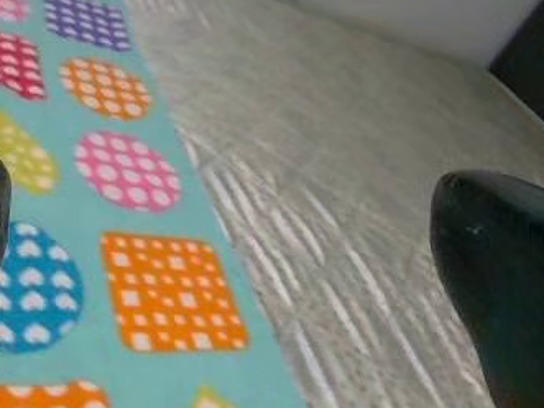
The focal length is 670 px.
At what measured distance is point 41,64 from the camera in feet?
2.605

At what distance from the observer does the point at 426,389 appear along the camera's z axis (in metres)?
0.735

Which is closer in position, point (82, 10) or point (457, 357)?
point (457, 357)

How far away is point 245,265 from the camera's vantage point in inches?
28.58

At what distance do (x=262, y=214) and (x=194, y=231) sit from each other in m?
0.118

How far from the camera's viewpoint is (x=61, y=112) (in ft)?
2.447

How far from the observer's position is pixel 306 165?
3.172 ft

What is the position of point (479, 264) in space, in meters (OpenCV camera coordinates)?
(0.027, 0.008, 0.095)

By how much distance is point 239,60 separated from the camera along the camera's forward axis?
1.126 metres

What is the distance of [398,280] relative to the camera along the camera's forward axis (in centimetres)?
86.3

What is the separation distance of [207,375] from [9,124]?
0.336 meters

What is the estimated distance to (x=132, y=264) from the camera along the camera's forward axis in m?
0.636

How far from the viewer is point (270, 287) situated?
72.2cm

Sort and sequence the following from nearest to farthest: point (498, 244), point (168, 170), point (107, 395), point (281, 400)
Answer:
1. point (498, 244)
2. point (107, 395)
3. point (281, 400)
4. point (168, 170)

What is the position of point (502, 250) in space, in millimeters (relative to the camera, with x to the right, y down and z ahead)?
(28, 6, 89)

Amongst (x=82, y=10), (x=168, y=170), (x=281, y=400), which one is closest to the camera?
(x=281, y=400)

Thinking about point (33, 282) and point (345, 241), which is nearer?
point (33, 282)

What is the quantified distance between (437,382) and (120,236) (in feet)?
1.214

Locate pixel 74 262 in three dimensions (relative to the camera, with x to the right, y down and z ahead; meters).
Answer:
(-0.180, 0.054, 0.598)

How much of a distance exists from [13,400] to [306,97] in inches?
31.07

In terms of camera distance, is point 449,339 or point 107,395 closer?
point 107,395

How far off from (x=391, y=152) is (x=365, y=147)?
0.068 meters

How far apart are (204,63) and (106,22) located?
0.558 feet
